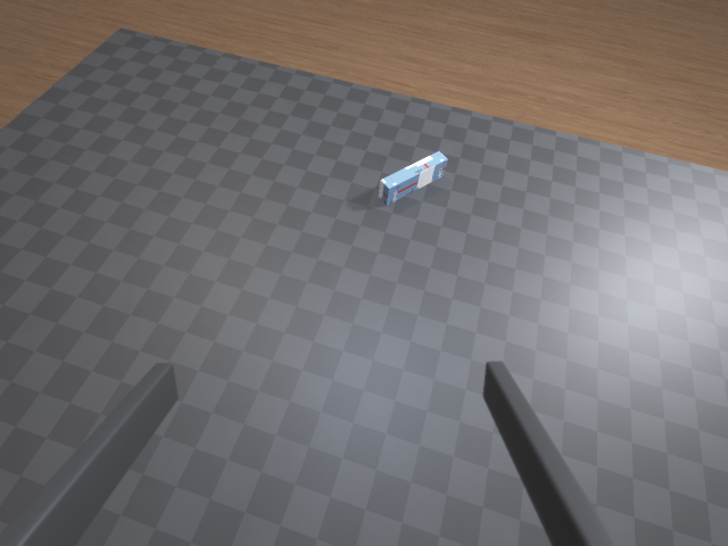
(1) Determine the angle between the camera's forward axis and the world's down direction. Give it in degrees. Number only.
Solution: 31
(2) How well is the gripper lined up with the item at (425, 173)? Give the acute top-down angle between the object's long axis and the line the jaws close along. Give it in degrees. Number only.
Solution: 35
